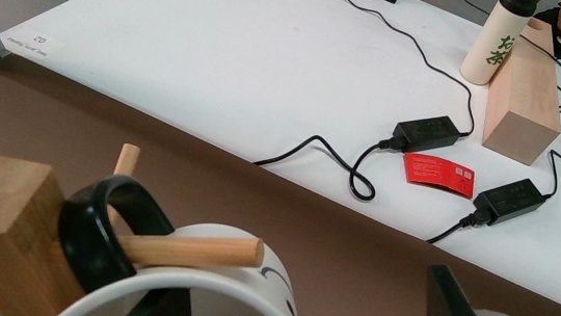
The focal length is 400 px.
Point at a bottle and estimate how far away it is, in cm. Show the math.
Position in the image: (513, 9)
Opposite edges: (485, 23), (515, 41)
Size in pixels = √((515 − 485)² + (41 − 23)²) = 35 px
Physical size ≈ 6.6 cm
Depth = focal length × physical size ÷ size in pixels = 400 × 6.6 ÷ 35 = 75.4 cm
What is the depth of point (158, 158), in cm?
53.7
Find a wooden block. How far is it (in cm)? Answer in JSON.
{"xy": [523, 119], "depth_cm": 66.0}
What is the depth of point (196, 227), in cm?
16.9
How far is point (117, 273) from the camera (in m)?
0.13
